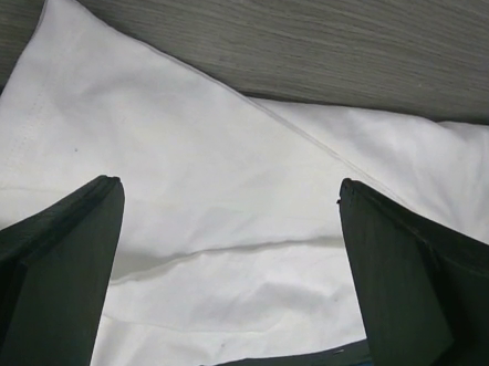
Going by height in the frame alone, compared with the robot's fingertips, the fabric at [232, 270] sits lower.
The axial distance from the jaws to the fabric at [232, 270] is 4.5 centimetres.
